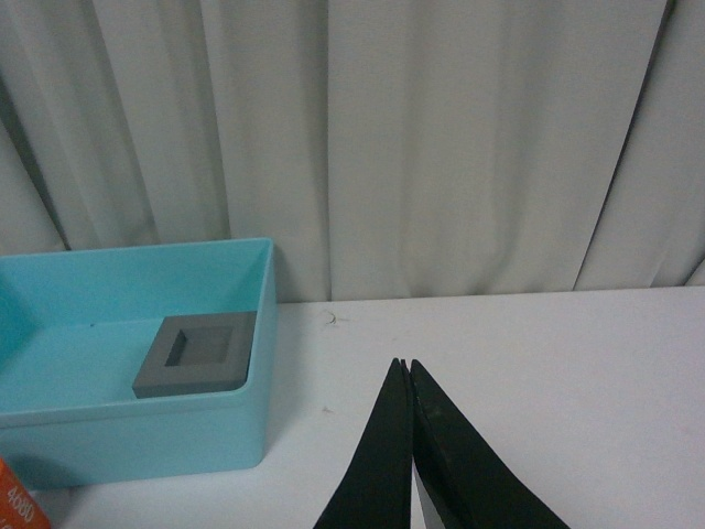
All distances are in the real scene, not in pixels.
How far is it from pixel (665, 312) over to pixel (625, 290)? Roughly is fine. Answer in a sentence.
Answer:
The real-world distance between pixel (665, 312) and pixel (625, 290) is approximately 2 in.
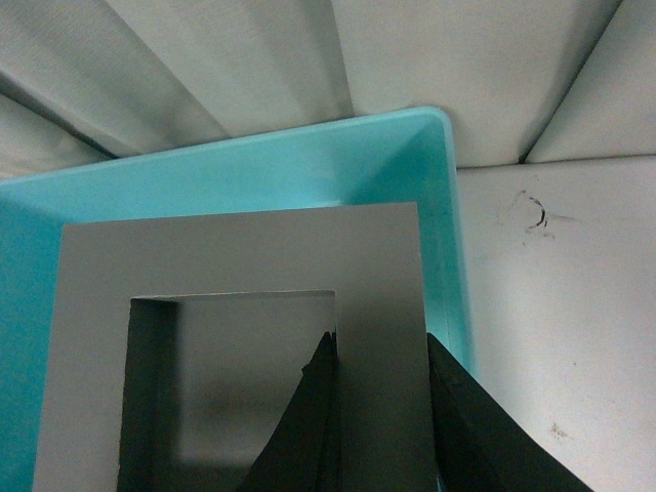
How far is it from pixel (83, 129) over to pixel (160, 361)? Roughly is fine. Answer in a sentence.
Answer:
The real-world distance between pixel (83, 129) and pixel (160, 361) is approximately 9 in.
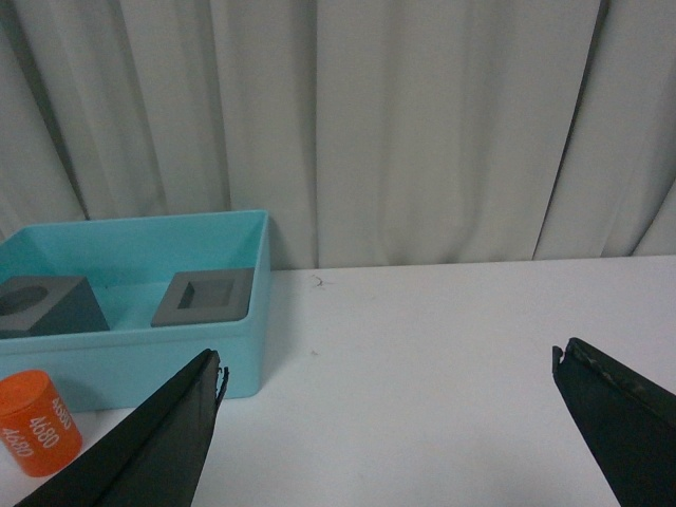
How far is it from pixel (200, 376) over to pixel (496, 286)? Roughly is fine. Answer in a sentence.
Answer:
The real-world distance between pixel (200, 376) and pixel (496, 286) is approximately 21 in.
